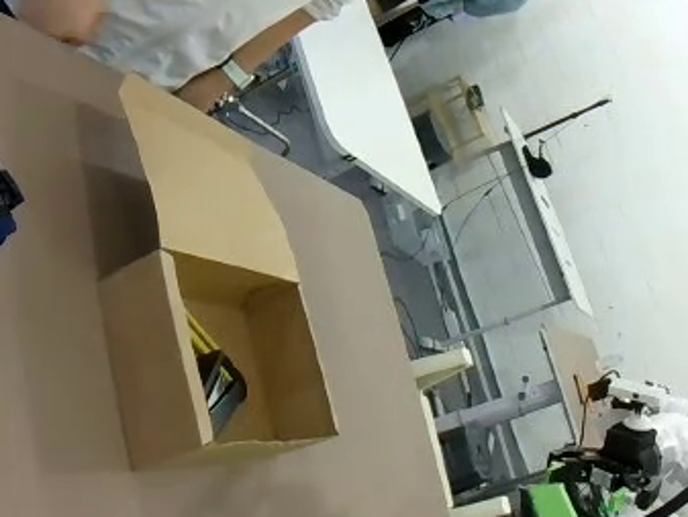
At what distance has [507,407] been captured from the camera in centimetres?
268.4

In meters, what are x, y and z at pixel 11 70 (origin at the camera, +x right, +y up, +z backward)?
(-0.325, 0.190, -0.666)

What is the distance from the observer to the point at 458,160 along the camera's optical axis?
4.268 meters

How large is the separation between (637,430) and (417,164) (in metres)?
1.027

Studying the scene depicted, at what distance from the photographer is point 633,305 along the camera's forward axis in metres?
4.109

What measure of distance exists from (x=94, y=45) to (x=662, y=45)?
165.42 inches

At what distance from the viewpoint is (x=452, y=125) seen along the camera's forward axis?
4.226 meters

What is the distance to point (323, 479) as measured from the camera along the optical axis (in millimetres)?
889

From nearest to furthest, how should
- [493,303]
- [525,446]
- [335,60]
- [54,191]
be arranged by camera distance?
[54,191] → [335,60] → [525,446] → [493,303]

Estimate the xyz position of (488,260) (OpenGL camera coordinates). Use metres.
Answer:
(0.847, -0.007, -4.271)

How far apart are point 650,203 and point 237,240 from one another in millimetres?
3901

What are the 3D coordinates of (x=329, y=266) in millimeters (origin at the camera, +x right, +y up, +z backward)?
(-22, -12, -1136)

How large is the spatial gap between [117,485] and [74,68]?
17.65 inches

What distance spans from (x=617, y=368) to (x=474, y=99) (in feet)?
5.801

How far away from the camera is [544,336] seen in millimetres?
2523

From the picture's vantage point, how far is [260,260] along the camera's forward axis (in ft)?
2.582

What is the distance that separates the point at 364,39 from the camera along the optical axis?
182.3cm

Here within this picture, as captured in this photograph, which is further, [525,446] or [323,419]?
[525,446]

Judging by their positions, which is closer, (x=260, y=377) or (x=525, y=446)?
(x=260, y=377)

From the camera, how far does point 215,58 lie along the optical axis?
94.1 cm

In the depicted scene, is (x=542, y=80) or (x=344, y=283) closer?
(x=344, y=283)

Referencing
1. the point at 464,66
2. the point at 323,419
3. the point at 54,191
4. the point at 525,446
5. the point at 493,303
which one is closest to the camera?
the point at 54,191

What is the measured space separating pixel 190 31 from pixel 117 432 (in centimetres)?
50.1
